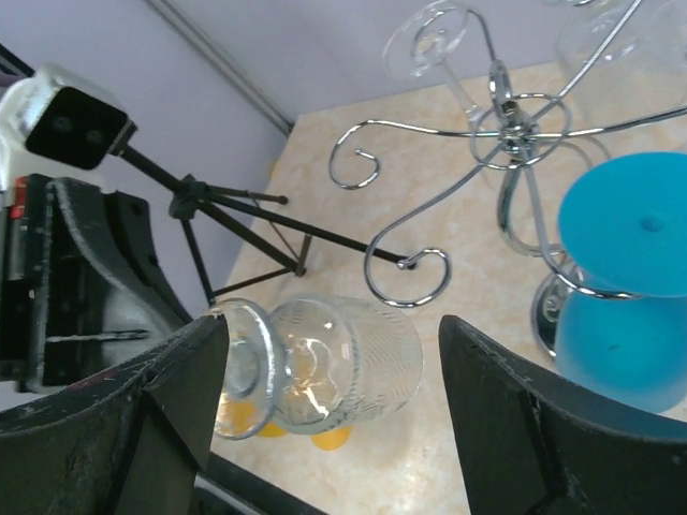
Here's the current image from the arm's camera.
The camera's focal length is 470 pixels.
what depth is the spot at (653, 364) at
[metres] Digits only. 0.246
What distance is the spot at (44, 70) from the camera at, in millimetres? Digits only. 231
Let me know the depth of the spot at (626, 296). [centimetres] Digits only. 18.7
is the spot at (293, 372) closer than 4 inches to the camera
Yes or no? no
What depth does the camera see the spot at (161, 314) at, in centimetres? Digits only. 20.1
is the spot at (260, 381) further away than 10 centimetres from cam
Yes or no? yes
